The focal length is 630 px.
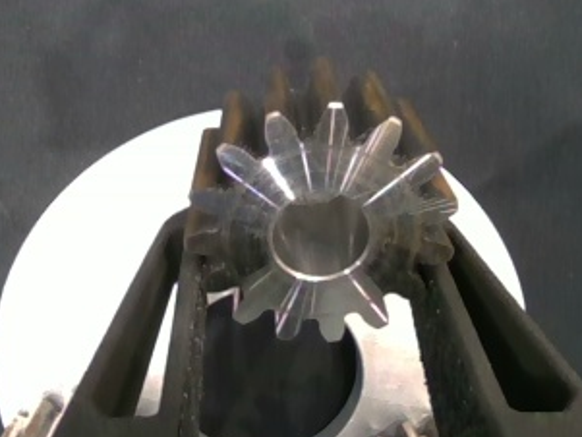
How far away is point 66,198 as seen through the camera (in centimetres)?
14.7

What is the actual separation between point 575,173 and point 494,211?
22 millimetres

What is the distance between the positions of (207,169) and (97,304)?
6.7cm

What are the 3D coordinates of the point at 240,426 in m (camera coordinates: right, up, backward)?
(-0.014, -0.057, -0.168)

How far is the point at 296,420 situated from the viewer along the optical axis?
0.17 meters

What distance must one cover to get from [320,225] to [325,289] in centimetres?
1.1

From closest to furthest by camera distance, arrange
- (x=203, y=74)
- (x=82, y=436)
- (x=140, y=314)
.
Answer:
(x=82, y=436)
(x=140, y=314)
(x=203, y=74)

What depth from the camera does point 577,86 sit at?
0.16 m

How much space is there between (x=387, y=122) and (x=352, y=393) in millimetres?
87

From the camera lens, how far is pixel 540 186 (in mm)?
165

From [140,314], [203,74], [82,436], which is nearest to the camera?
[82,436]

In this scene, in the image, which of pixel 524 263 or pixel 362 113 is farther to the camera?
pixel 524 263

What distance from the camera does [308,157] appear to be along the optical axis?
9.8 centimetres

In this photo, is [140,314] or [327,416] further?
[327,416]

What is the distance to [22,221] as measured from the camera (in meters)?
0.15

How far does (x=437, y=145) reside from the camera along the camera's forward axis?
6.31 inches

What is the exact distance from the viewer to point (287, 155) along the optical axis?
98mm

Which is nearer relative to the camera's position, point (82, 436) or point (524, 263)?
point (82, 436)

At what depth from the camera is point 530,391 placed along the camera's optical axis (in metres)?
0.09

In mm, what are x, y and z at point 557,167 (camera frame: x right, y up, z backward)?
(67, 13, -164)

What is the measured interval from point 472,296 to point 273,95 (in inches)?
1.81

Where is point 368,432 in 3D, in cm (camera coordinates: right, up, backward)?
(2.0, -5.5, -16.2)
